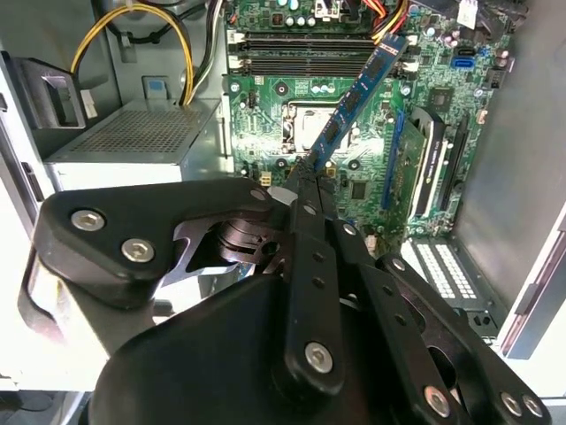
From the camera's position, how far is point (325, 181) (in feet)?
0.491

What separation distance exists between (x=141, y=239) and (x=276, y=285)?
3.3 cm

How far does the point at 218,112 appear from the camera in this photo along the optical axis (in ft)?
1.077

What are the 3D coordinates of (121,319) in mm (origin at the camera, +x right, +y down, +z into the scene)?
(-33, 22, 71)

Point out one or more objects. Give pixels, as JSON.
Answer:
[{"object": "ram", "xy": [354, 98]}]

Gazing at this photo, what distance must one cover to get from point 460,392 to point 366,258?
0.139 feet

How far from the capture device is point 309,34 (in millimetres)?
291

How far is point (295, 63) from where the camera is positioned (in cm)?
30.6

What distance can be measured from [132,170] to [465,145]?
30.4cm

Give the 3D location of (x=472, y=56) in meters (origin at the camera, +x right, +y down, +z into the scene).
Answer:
(0.163, -0.131, 0.295)

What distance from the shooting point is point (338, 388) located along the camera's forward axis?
6.2 cm

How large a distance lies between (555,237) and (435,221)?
17.2 cm

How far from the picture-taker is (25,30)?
20.8 centimetres

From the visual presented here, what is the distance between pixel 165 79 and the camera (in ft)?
1.081

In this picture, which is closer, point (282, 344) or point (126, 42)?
point (282, 344)

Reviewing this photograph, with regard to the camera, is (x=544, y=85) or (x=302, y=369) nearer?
(x=302, y=369)

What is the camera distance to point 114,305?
0.072 metres

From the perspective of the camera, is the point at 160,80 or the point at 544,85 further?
the point at 160,80
